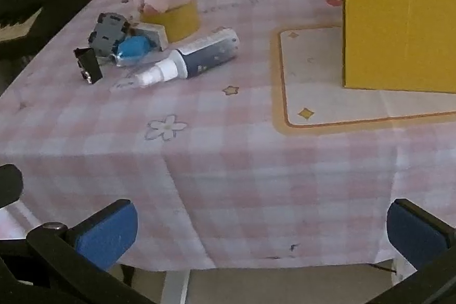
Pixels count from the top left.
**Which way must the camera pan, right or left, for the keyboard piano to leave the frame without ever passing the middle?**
right

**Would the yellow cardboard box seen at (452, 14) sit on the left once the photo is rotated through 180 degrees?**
yes

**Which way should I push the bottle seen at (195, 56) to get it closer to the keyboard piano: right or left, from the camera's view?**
left

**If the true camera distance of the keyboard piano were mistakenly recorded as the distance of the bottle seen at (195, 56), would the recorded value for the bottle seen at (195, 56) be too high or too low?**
too high

